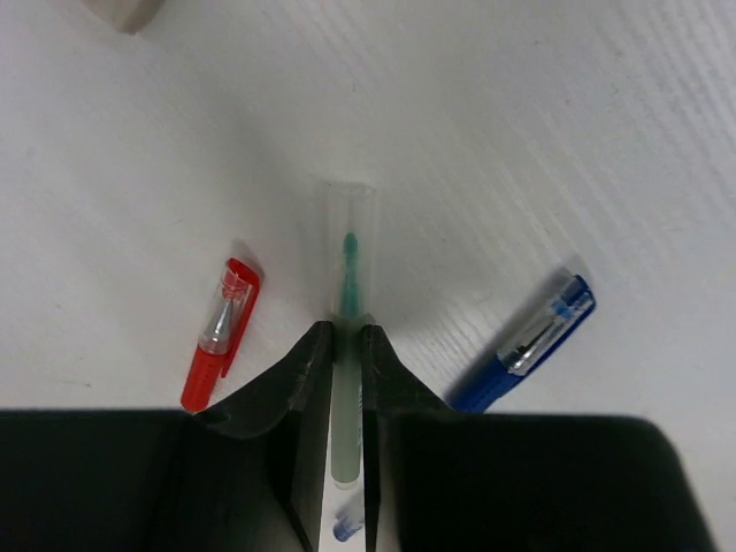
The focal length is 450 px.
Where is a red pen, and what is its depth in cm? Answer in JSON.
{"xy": [238, 288], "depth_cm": 14.4}
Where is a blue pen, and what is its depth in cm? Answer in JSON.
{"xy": [520, 357], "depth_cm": 14.1}
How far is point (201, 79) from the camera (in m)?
0.123
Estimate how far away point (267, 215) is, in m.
0.138
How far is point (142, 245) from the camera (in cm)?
14.8
